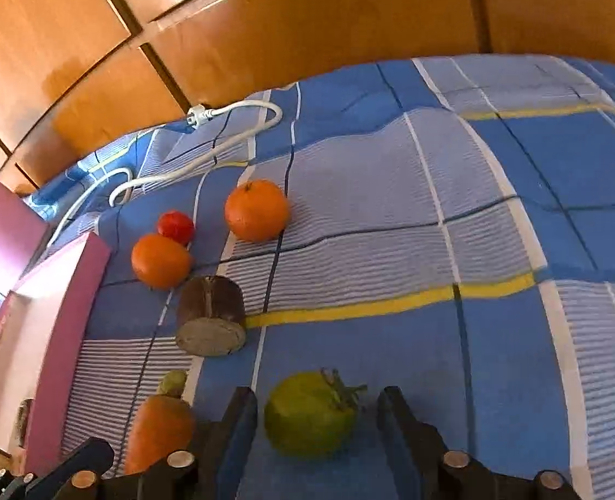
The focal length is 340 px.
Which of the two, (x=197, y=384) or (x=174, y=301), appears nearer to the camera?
(x=197, y=384)

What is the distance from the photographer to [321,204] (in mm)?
201

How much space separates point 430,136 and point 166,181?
22.6cm

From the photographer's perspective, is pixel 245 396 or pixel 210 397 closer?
pixel 245 396

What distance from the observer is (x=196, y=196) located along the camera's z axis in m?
0.253

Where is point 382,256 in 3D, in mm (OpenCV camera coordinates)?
(36, 3, 159)

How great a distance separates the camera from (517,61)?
26.3 cm

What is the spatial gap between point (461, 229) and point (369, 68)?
0.801 feet

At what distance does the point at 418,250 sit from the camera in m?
0.153

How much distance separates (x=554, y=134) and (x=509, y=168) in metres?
0.061

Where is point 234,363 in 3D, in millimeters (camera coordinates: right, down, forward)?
(-35, 53, 149)

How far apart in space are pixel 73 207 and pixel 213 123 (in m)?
0.238

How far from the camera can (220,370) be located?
0.150 metres

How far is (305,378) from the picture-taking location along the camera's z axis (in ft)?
0.333

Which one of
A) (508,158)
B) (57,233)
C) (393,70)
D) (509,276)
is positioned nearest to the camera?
(509,276)

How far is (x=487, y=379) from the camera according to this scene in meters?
0.102

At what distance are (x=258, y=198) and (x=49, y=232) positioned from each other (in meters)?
0.416

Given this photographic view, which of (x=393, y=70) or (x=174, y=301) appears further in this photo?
(x=393, y=70)

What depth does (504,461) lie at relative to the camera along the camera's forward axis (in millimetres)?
80

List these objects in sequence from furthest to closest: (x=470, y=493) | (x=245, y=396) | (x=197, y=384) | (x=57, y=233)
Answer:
(x=57, y=233), (x=197, y=384), (x=245, y=396), (x=470, y=493)

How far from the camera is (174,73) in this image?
1.200 ft

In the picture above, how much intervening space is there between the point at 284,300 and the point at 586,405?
143mm

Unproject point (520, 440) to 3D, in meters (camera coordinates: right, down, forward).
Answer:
(0.073, 0.061, 0.082)
